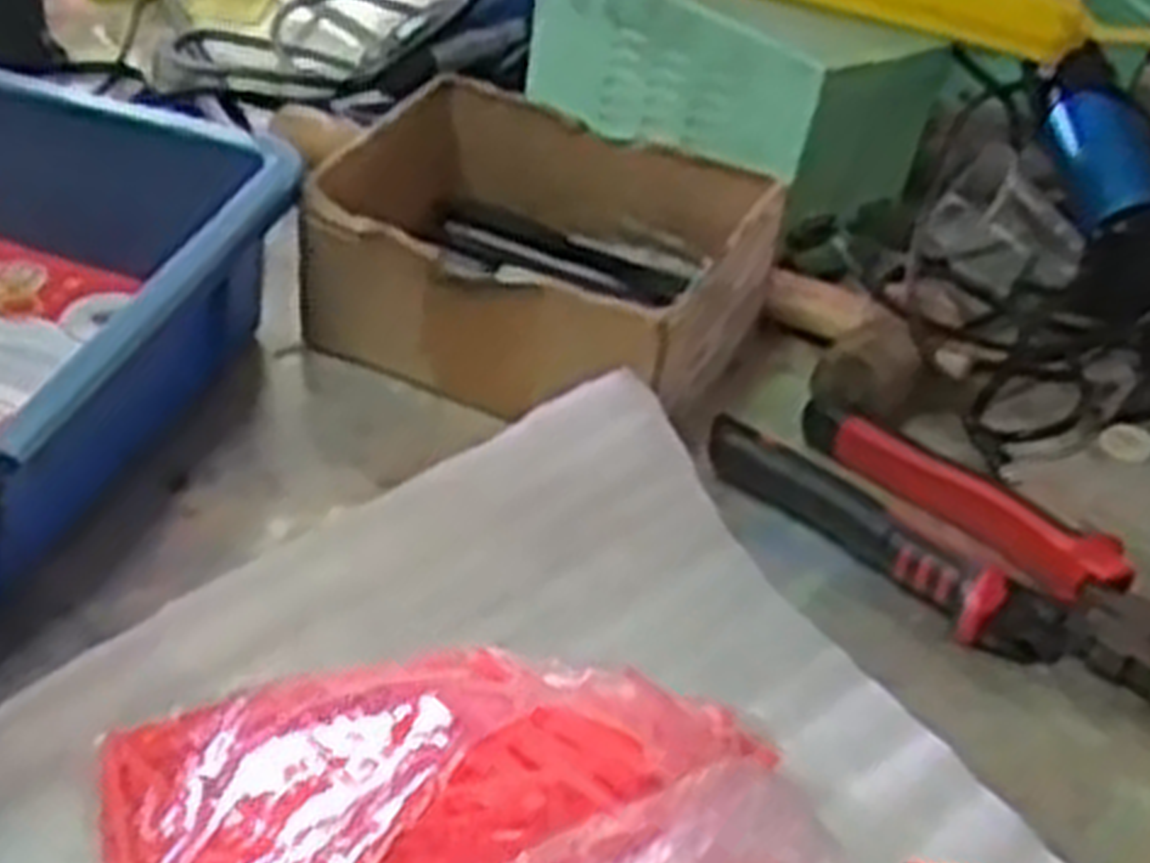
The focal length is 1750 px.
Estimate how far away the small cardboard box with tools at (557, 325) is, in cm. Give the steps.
Edges: (304, 185), (750, 335)
Physical size ≈ 18.9 cm
Size in the image = √((750 - 304)² + (335 - 185)²) = 471 px
Distance = focal length · physical size / size in the image = 1750 · 18.9 / 471 = 70.2 cm
